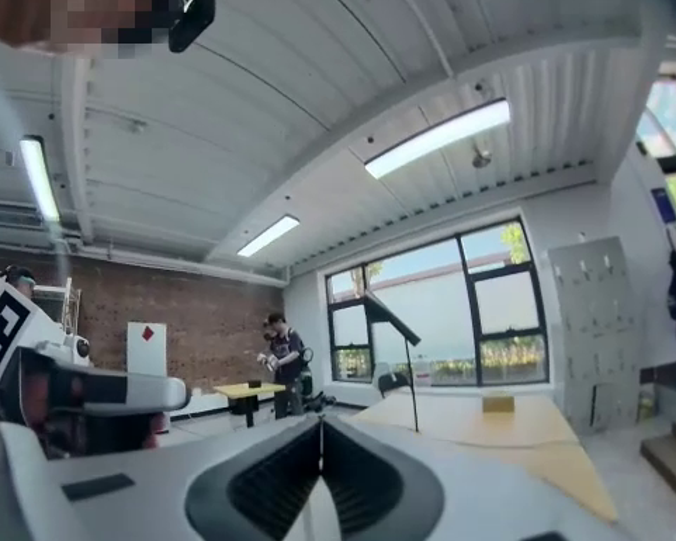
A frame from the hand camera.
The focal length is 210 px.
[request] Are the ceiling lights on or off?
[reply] The ceiling lights are on.
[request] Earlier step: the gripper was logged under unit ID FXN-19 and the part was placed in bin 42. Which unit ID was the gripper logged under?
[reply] FXN-19
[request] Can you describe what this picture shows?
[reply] A wide-angle view past a gripper's dark jaws shows a bright workshop-like room with light wooden tables, a large window, a brick wall and someone standing at the back.
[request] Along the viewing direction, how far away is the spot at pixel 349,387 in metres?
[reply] 3.27 m
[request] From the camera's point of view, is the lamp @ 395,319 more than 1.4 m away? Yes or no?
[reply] no
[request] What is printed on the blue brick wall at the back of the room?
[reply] The brick wall is brown, not blue.
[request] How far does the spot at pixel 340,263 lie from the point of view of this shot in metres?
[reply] 3.95 m
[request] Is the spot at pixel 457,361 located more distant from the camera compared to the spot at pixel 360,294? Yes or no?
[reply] no
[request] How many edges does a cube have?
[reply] A cube has twelve edges.
